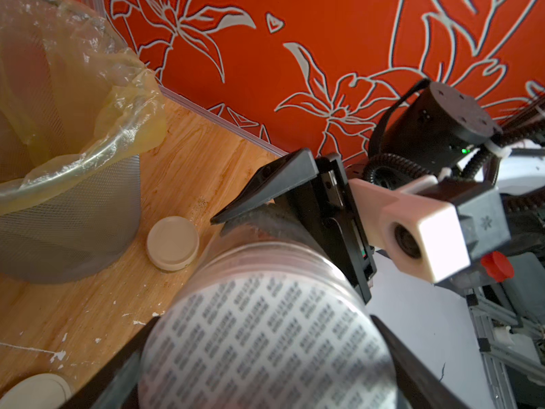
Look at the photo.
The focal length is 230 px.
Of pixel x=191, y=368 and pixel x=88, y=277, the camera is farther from pixel x=88, y=277.
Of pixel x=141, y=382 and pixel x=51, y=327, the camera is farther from pixel x=51, y=327.
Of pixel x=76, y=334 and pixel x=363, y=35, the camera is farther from pixel x=363, y=35.
